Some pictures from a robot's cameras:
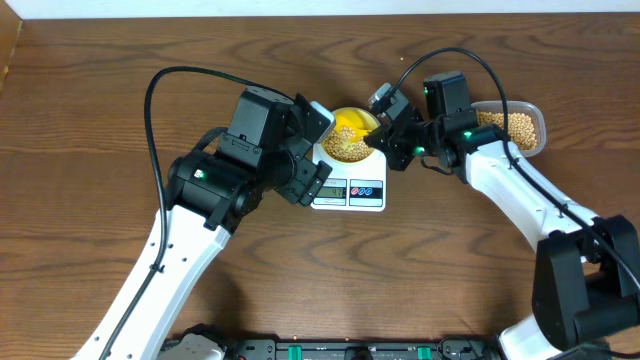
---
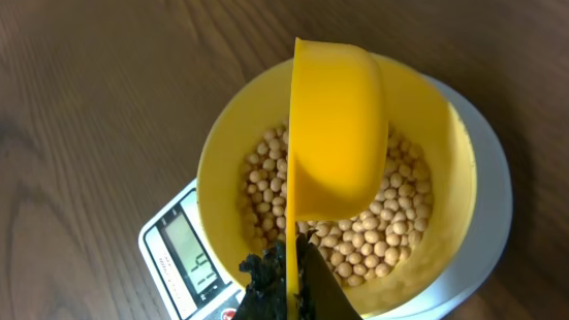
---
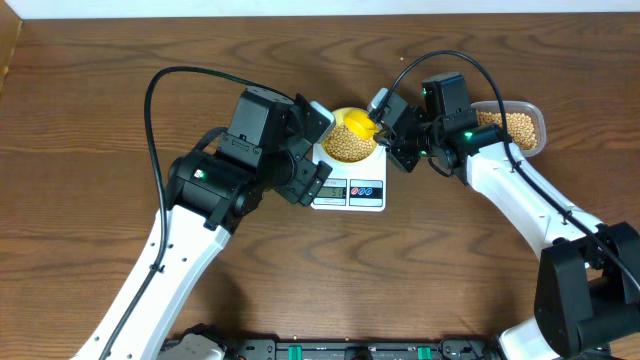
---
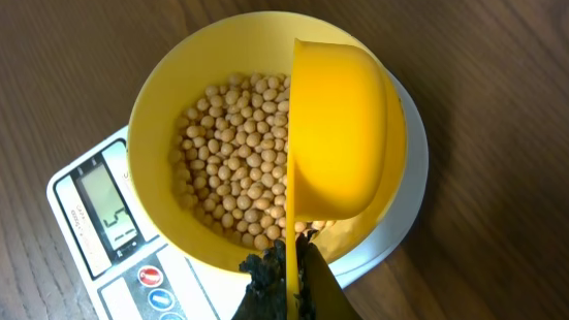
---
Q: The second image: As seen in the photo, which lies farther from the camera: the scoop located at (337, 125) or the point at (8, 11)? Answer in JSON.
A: {"value": "point at (8, 11)"}
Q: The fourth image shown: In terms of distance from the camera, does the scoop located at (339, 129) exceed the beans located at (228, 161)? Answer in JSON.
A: {"value": false}
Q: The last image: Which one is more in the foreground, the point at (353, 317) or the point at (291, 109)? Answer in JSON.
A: {"value": "point at (353, 317)"}
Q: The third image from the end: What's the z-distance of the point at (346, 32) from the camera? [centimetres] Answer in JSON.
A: {"value_cm": 26.3}
